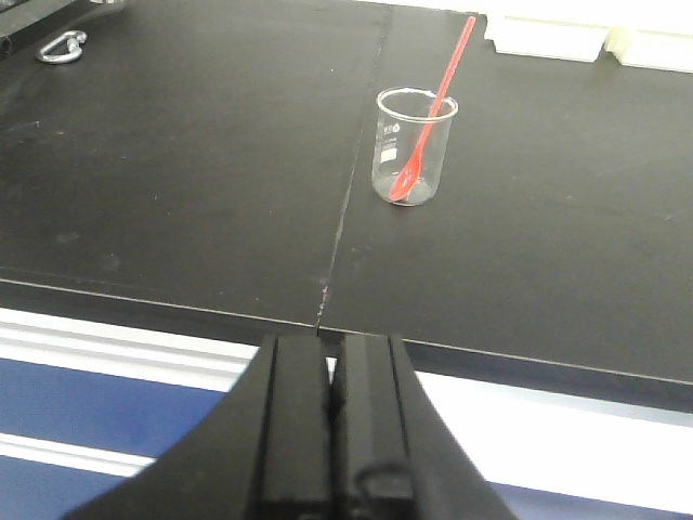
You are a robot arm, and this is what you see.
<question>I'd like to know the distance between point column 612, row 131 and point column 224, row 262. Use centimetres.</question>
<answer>Approx. 42 cm</answer>
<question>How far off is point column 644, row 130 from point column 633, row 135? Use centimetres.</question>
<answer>Approx. 2 cm</answer>
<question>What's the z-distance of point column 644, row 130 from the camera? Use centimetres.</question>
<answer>Approx. 55 cm</answer>
